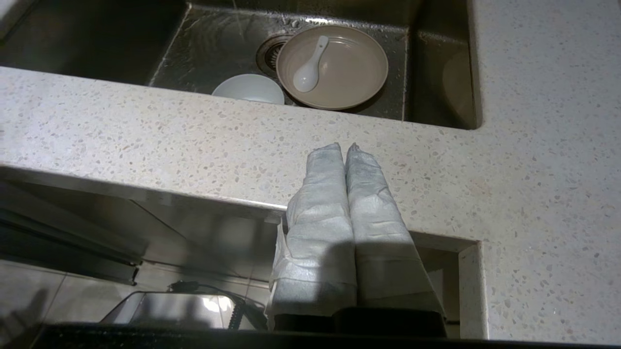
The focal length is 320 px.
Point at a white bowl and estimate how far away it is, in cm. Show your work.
Position in the image: (255, 87)
Edge pixels: (221, 83), (282, 91)
Size in the image = √((282 - 221)² + (91 - 83)²) = 62 px
True size ≈ 10.7 cm
Distance from the camera = focal length · true size / size in the image = 320 · 10.7 / 62 = 55.2 cm
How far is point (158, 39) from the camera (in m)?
0.62
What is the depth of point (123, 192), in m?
0.28
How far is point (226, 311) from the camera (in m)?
0.80
